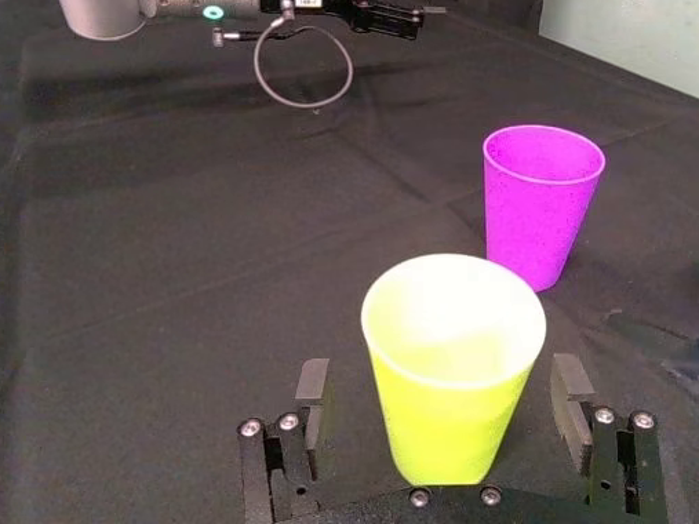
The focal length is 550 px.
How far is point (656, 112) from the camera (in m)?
0.523
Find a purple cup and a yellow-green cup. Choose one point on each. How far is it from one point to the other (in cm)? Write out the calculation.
Purple cup: at (546, 152), depth ≈ 31.4 cm
Yellow-green cup: at (451, 323), depth ≈ 21.9 cm
Offset across the image ≈ 10.0 cm
Depth offset = 31.4 - 21.9 = 9.5 cm
Straight-line distance = √(offset across the image² + depth offset²) = √(10.0² + 9.5²) = 13.8 cm
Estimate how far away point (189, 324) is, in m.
0.292
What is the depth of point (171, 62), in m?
0.615
